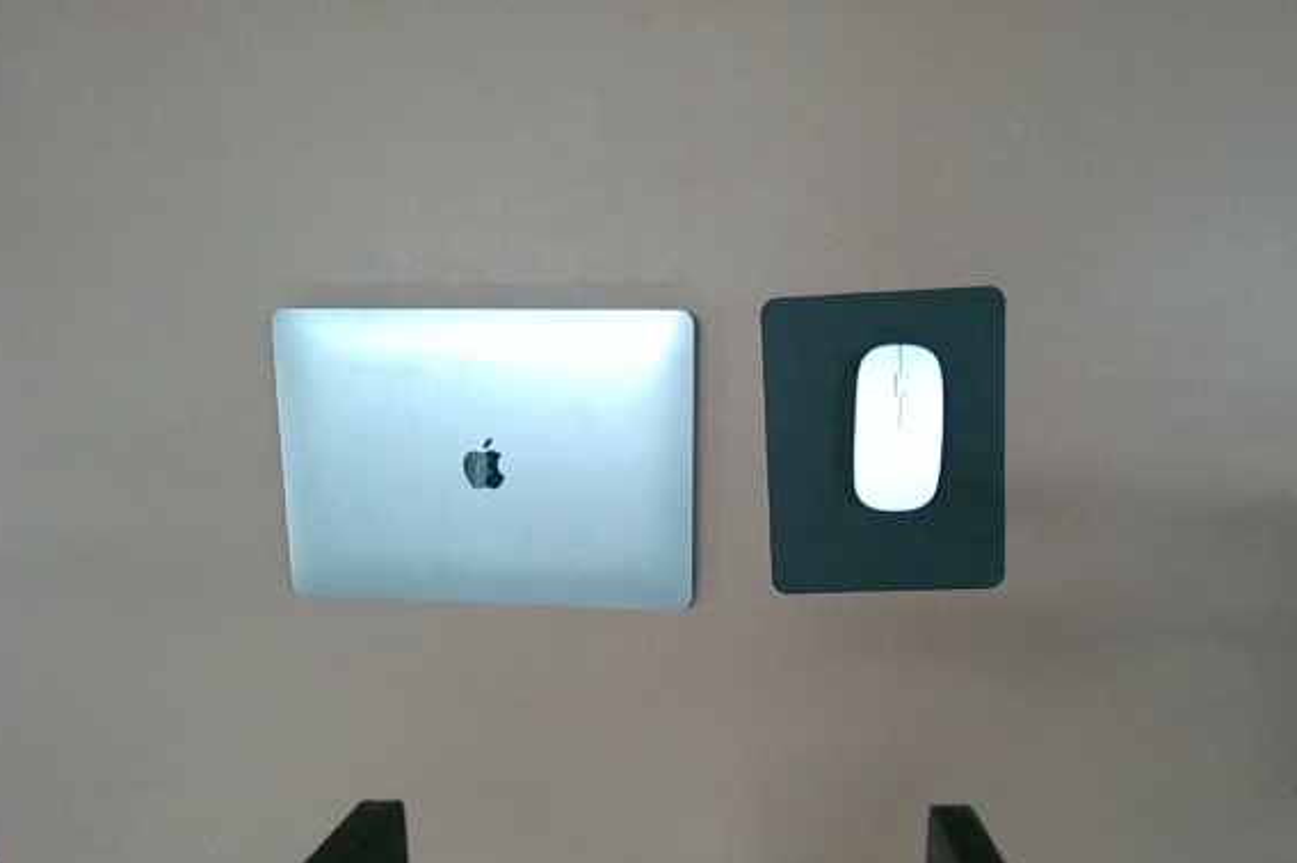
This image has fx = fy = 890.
Listing them left to right as the camera sees them, which should I name first, the mouse or the silver laptop?
the silver laptop
If the mouse and the silver laptop were moved into a crowded drawer, which would need the smaller clear patch, the silver laptop or the mouse?
the mouse
Drawing a vertical line through the mouse, how many of the silver laptop and the mouse lie strictly to its left in the picture: none or one?
one
If a camera held a short fixed distance away must tile images to capture a whole object, which of the silver laptop or the mouse would need more tiles?
the silver laptop
